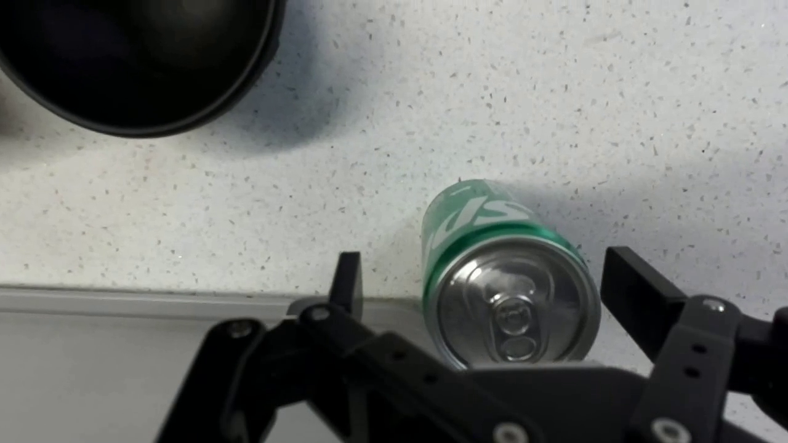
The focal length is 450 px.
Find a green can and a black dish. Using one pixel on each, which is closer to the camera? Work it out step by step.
Green can: at (513, 308), depth ≈ 14.0 cm
Black dish: at (138, 66), depth ≈ 20.0 cm
Compare the depths: 14.0 < 20.0
Answer: green can
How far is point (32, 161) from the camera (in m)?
0.243
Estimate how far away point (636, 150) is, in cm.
22.7
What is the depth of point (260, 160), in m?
0.237
